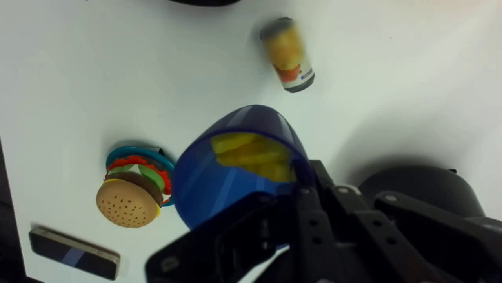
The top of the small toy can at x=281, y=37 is 2.6 centimetres above the table.
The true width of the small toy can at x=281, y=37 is 2.7 centimetres.
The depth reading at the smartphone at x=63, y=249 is 45.9 centimetres.
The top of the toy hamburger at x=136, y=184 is 6.7 centimetres above the table.
